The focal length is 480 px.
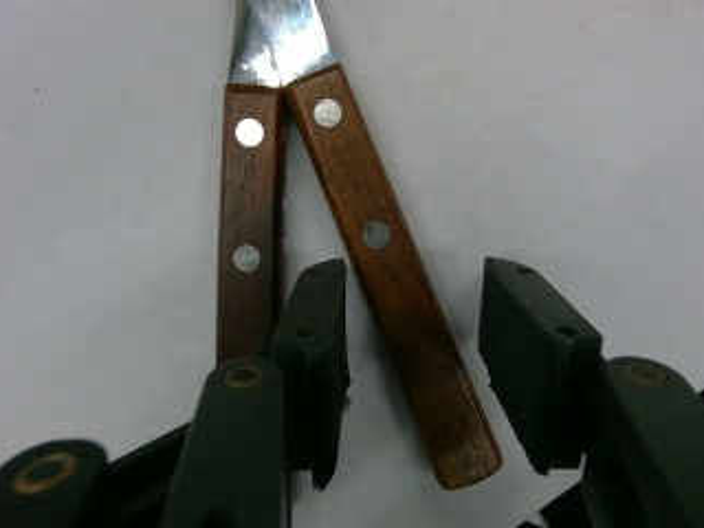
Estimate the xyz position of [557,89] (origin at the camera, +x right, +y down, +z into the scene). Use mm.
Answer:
(48, -41, 109)

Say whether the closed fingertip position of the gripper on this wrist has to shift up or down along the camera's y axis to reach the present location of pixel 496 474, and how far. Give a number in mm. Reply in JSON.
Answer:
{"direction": "down", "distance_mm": 45}

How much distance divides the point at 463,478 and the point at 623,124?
0.090 metres

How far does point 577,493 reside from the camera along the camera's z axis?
0.379ft

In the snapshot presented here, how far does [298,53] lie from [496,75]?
46mm

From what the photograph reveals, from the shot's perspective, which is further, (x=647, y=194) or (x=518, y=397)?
(x=647, y=194)

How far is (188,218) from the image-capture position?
0.371 ft

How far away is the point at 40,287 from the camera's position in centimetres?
11.5

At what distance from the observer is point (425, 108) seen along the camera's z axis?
110mm

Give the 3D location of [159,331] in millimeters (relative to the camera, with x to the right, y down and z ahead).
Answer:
(-45, 16, 115)

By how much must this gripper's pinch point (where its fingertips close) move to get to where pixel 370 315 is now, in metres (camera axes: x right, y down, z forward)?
(-0.011, 0.006, 0.001)

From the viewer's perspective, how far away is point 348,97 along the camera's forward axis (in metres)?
0.101

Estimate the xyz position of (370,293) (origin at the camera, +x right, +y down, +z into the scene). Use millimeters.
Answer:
(4, 6, 103)

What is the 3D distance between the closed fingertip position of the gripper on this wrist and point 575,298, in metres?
0.038

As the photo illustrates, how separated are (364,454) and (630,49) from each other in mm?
115

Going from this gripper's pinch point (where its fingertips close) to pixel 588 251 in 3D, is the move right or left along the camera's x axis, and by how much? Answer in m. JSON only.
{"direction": "right", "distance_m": 0.041}

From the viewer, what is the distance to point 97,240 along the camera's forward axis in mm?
114

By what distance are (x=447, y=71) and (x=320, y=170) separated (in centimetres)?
3.9

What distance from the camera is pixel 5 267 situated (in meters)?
0.115

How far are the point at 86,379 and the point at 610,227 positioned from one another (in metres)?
0.130

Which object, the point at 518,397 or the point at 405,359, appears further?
the point at 405,359

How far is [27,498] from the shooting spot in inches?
1.98

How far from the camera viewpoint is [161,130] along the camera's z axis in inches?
4.40

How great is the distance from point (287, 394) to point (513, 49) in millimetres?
92
